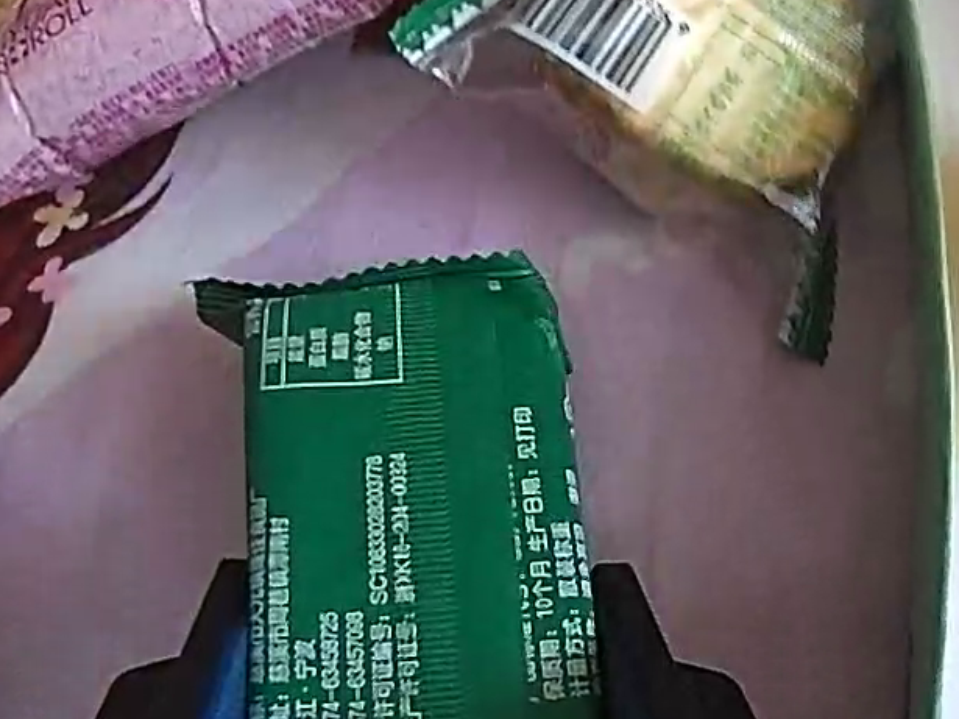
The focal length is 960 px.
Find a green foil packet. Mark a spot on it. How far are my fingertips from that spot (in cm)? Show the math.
Where the fingertips would meet: pixel (421, 601), depth ≈ 12.9 cm
Green foil packet: pixel (417, 540), depth ≈ 11.1 cm
Forward = object depth - fingertip depth = 11.1 - 12.9 = -1.8 cm
Right of the fingertips ≈ -0.1 cm
Down from the fingertips ≈ -1.2 cm
Total distance = sqrt(forward^2 + right^2 + down^2) = sqrt((-1.8)^2 + (-0.1)^2 + (-1.2)^2) = 2.2 cm
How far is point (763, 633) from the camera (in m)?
0.122
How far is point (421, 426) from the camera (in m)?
0.118
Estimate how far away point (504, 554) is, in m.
0.110
